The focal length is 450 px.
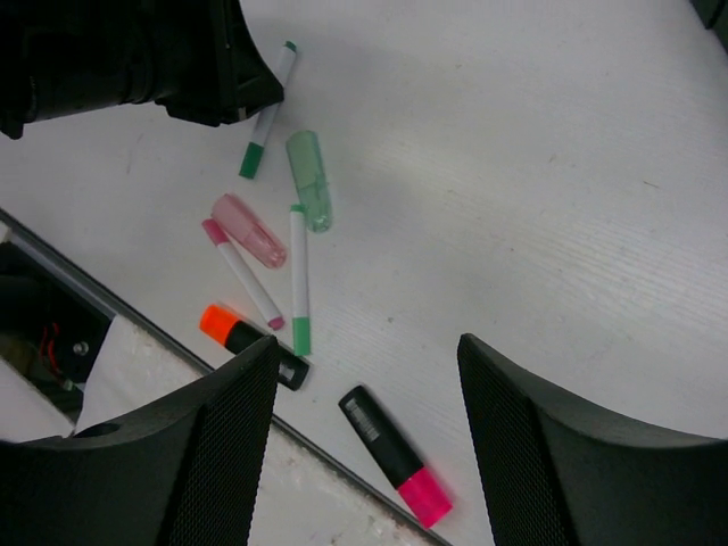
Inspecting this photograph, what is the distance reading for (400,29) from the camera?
353mm

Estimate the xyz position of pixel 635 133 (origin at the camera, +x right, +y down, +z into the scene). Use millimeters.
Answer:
(169, -95, 286)

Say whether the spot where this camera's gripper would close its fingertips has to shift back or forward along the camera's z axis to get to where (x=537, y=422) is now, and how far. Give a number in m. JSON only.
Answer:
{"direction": "back", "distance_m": 0.067}

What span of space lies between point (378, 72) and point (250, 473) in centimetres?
32.7

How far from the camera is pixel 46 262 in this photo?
467 mm

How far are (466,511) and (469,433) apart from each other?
0.051 meters

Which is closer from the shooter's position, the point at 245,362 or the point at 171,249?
the point at 245,362

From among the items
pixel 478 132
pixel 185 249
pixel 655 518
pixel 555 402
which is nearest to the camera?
pixel 655 518

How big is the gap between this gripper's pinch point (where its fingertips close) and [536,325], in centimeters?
18.4

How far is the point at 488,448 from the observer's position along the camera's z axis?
4.53 inches

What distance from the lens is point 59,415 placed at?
17.57 inches

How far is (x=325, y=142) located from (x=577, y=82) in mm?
191

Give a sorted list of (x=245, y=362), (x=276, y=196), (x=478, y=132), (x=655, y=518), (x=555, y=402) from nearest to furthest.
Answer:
(x=655, y=518), (x=555, y=402), (x=245, y=362), (x=478, y=132), (x=276, y=196)

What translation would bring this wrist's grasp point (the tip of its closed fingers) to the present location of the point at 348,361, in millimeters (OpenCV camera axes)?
(-17, 44, 192)

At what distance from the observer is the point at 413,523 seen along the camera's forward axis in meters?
0.310

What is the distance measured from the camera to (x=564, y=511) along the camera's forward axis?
0.233 ft

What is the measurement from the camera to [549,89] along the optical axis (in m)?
0.308

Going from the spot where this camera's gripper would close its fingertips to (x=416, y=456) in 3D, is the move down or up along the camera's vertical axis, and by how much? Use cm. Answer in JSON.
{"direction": "down", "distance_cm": 10.5}

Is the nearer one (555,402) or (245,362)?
(555,402)

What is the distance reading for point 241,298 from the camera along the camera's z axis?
38.3cm

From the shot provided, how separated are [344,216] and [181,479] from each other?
294 mm

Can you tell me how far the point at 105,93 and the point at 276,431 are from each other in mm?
258

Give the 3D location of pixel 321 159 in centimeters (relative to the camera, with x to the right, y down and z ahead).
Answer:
(-4.2, -9.9, 36.7)

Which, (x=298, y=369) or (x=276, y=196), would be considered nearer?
(x=298, y=369)

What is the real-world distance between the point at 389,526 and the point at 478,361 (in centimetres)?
24.1

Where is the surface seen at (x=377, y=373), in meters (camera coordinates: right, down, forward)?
(0.003, 0.069, 0.333)

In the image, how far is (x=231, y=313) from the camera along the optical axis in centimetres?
38.3
